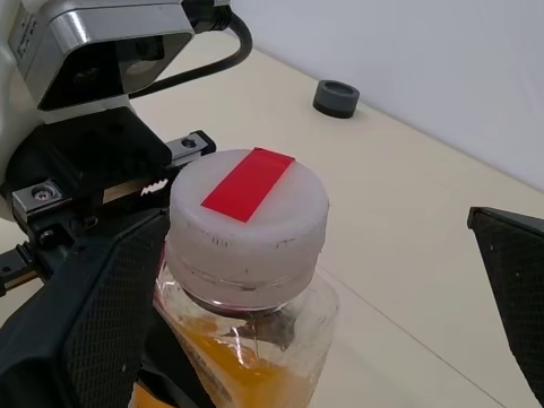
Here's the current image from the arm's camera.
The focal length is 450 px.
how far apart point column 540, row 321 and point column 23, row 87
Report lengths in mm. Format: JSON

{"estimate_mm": 143}

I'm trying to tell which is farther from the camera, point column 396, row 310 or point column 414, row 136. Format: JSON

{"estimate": "point column 414, row 136"}

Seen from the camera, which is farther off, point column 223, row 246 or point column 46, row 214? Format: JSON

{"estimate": "point column 46, row 214"}

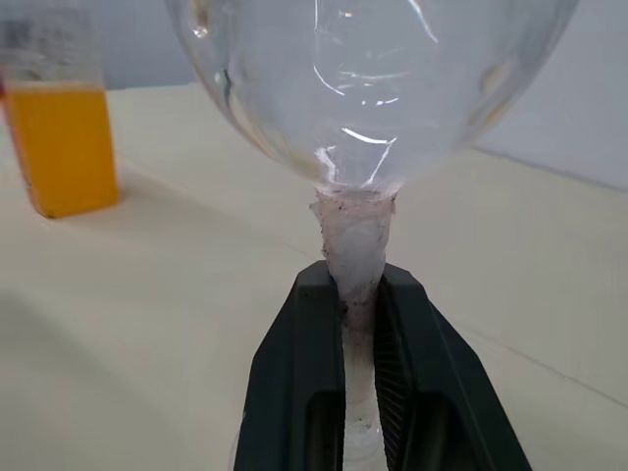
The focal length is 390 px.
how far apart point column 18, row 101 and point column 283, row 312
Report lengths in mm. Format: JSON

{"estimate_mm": 270}

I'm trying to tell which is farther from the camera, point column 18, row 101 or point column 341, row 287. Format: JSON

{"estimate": "point column 18, row 101"}

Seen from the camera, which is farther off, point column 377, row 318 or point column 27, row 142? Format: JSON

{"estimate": "point column 27, row 142"}

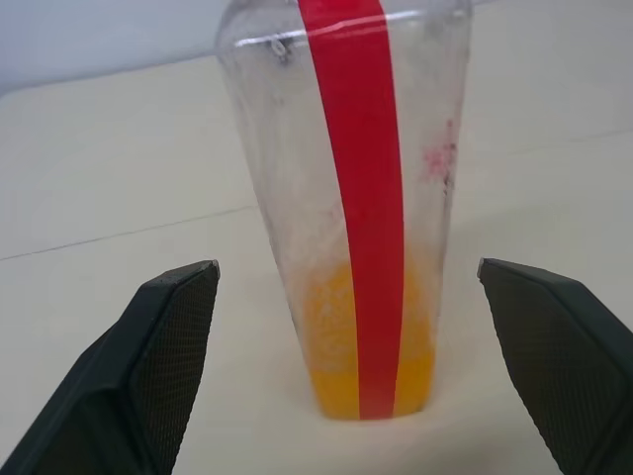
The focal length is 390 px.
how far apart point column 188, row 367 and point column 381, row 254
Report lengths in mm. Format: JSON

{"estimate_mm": 49}

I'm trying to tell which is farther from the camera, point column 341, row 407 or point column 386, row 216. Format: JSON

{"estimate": "point column 341, row 407"}

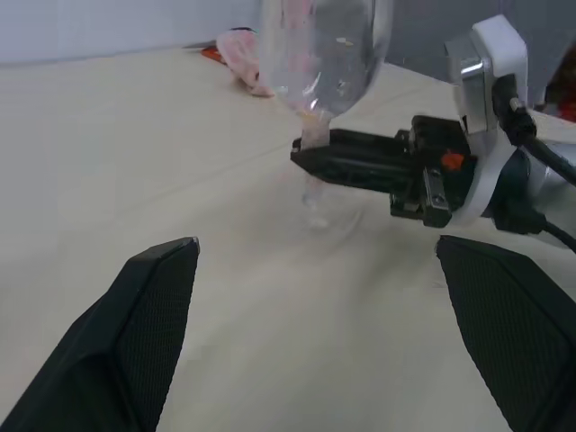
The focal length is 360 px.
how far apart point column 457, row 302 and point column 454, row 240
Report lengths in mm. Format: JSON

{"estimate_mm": 17}

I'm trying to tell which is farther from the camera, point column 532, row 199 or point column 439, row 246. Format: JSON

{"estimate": "point column 532, row 199"}

